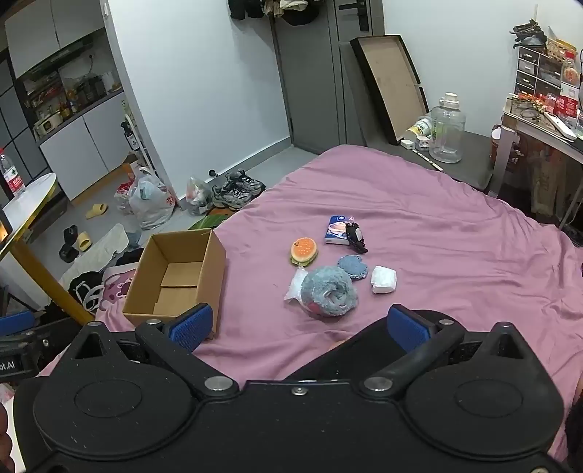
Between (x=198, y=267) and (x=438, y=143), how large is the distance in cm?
77.0

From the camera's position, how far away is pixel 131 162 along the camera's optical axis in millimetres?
1579

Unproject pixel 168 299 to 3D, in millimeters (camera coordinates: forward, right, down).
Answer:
(513, -272, 124)

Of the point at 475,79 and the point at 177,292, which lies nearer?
the point at 177,292

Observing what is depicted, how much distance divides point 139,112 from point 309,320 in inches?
51.16

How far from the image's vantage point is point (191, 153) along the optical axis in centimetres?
139.1

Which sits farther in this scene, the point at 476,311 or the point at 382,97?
the point at 382,97

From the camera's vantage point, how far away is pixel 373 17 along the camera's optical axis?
86.6cm

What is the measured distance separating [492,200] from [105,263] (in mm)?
1737

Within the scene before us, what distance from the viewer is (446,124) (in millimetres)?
687

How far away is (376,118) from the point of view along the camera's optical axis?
2.817 ft

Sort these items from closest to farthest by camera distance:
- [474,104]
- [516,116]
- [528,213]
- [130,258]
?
[516,116]
[528,213]
[474,104]
[130,258]

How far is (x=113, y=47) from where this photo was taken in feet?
2.785

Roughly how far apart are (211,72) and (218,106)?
0.214 metres

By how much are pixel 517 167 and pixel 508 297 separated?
1.754 ft

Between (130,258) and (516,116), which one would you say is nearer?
(516,116)

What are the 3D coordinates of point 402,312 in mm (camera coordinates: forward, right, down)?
(111, 45, 32)

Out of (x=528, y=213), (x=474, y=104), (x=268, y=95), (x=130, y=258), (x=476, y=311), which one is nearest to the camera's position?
(x=476, y=311)

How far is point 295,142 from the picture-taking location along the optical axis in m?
1.843

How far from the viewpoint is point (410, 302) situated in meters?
0.422

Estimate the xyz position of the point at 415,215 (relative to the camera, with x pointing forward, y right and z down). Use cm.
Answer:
(56.0, 25.6, -5.3)

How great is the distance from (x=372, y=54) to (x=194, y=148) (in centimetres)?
105.9

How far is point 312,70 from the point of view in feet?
4.352
